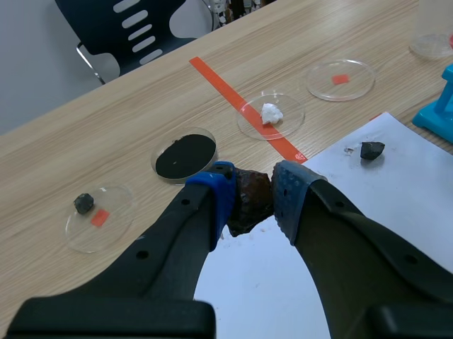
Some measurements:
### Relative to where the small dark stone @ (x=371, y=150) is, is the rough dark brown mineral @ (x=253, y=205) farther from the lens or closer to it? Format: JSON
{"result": "closer"}

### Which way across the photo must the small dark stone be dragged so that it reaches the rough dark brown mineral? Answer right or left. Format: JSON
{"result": "left"}

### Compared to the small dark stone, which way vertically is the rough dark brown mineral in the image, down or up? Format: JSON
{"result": "down"}

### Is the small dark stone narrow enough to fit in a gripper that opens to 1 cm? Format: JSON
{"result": false}

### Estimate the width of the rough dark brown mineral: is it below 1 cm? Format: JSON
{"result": false}

